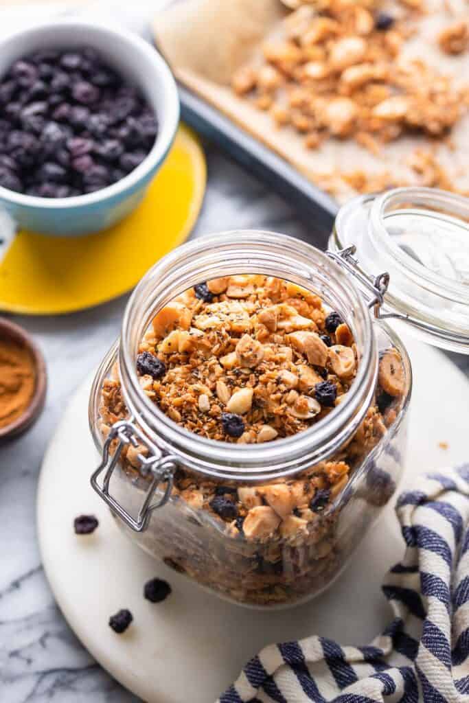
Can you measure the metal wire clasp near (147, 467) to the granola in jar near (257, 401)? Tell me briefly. Around 5.3 centimeters.
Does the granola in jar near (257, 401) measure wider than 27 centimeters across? No
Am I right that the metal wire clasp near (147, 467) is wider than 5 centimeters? No
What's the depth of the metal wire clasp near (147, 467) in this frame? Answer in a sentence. It's about 49.9 centimeters away.
